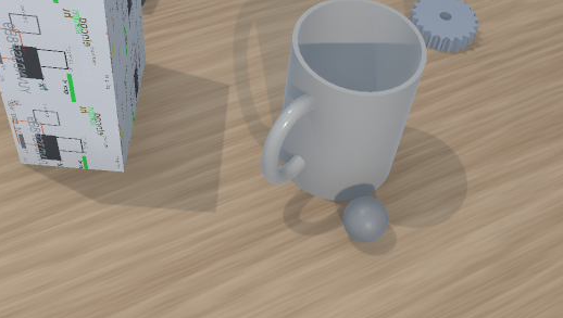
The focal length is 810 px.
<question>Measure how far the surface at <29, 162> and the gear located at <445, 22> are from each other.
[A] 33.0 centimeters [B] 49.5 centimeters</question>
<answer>[A] 33.0 centimeters</answer>
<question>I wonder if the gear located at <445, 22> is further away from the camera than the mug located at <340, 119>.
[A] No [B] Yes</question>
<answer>[B] Yes</answer>
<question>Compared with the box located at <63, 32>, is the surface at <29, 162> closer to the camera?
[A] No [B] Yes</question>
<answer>[A] No</answer>
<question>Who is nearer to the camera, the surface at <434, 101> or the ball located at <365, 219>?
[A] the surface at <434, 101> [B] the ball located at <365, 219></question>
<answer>[B] the ball located at <365, 219></answer>
